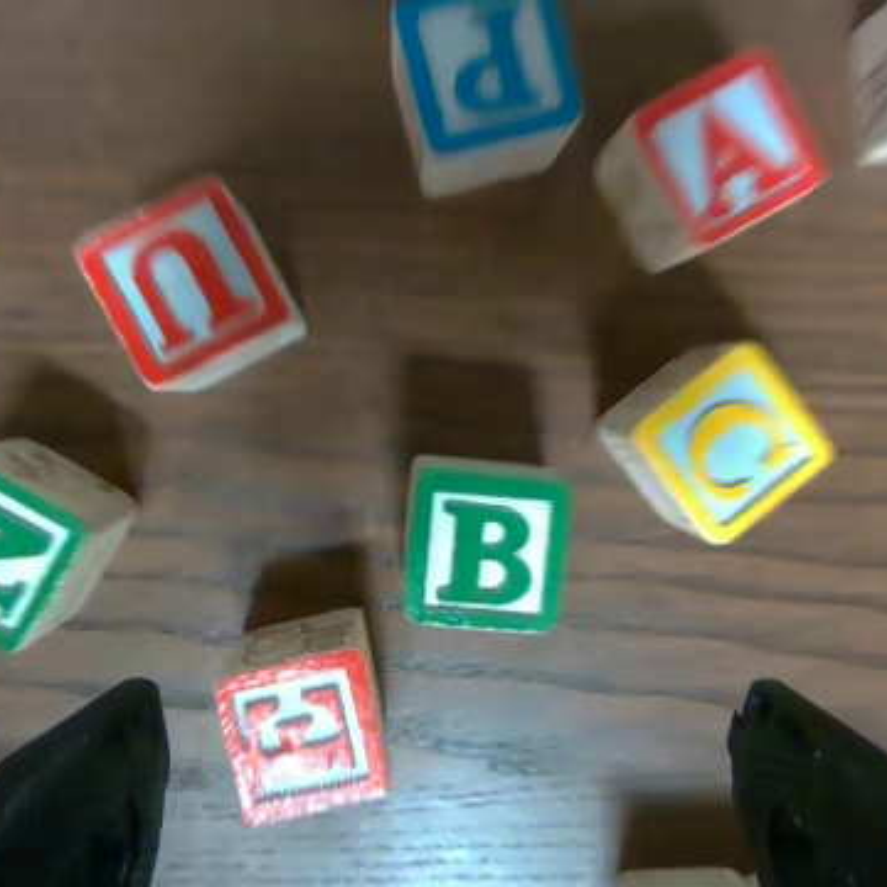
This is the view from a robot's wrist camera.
Question: How far is the small green-lettered wooden cube near (491, 506) from the end of the gripper fingers?
Answer: about 62mm

Question: Which way is the red-lettered cube near (299, 688) from the fingertips, left or right, and how far?
Answer: 27mm left

Question: Depth estimate for the red-lettered cube near (299, 688), please.
Answer: about 152mm

